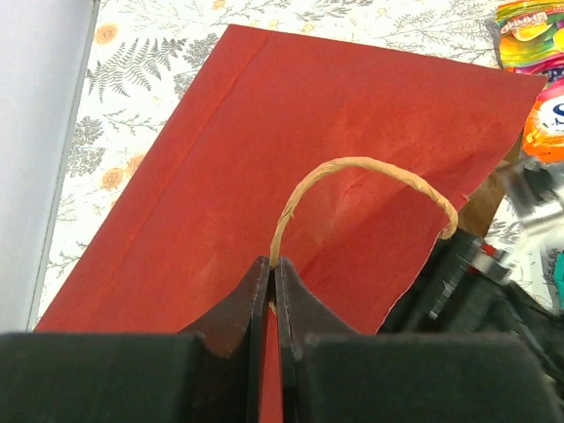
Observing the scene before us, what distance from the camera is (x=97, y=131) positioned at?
1.627ft

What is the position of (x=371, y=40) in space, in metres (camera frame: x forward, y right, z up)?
(0.440, 0.103, 0.197)

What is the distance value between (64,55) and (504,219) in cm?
62.9

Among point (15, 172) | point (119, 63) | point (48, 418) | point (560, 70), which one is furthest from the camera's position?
point (119, 63)

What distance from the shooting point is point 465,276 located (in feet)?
0.692

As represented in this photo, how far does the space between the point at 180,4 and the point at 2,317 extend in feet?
1.539

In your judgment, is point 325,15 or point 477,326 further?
point 325,15

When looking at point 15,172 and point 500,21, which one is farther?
point 15,172

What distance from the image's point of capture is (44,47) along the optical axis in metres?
0.535

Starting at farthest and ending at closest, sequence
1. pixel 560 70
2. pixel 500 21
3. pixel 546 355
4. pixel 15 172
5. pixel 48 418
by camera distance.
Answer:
pixel 15 172, pixel 500 21, pixel 560 70, pixel 546 355, pixel 48 418

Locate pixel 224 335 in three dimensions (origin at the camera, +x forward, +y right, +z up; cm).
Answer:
(7.5, -1.1, -2.5)

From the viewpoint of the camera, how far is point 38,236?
498 mm

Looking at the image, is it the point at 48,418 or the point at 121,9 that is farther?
the point at 121,9

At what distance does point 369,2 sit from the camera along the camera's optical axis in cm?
46.2

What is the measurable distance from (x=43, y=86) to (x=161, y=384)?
24.53 inches

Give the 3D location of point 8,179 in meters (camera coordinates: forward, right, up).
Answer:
(0.466, -0.341, 0.040)

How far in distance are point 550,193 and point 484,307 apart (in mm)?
73

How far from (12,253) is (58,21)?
351mm

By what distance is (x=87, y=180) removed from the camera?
1.556 feet

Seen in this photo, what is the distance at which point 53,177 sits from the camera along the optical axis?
517mm

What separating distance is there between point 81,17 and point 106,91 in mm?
197

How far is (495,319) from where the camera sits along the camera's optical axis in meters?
0.208

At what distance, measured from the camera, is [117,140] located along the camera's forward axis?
48.3 cm
